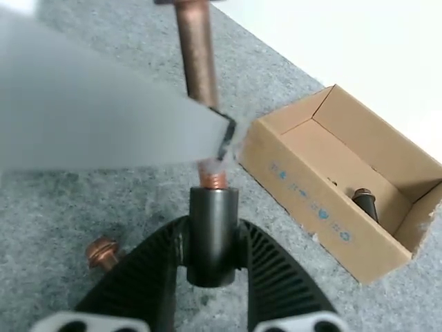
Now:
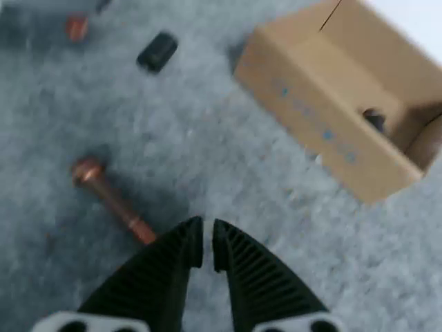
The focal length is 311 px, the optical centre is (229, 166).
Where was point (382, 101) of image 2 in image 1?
[372, 180]
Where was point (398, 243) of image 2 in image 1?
[398, 323]
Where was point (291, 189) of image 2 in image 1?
hidden
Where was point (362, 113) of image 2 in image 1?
[354, 193]
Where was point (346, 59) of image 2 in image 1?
[336, 143]
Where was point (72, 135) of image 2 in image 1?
[90, 217]
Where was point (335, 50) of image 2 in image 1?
[326, 134]
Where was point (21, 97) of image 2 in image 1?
[47, 182]
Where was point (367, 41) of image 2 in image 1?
[354, 128]
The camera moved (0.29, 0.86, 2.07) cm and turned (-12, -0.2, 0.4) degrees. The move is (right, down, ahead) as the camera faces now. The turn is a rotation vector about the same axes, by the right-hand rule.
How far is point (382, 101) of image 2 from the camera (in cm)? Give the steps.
In image 1: (372, 180)
Lens distortion: small
Corrected for the turn = (372, 180) rotated by (12, 0.2, -0.4) degrees = (375, 113)
Disparity in y = 113 - 101 = 12 px
Pixels from centre = 113 - 166 = -53 px
Depth = (focal length × move down - pixels from centre × move ahead) / disparity = (311 × 0.86 - (-53) × 2.07) / 12 = (267.46 - (-109.71)) / 12 = 377.17 / 12 = 31.4 cm
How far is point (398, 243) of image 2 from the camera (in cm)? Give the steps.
In image 1: (398, 323)
Lens distortion: small
Corrected for the turn = (398, 323) rotated by (12, 0.2, -0.4) degrees = (387, 247)
Disparity in x = 387 - 398 = -11 px
Pixels from centre = 387 - 229 = 158 px
Depth = (focal length × move right - pixels from centre × move ahead) / disparity = (311 × 0.29 - 158 × 2.07) / (-11) = (90.19 - 327.06) / (-11) = -236.87 / (-11) = 21.5 cm
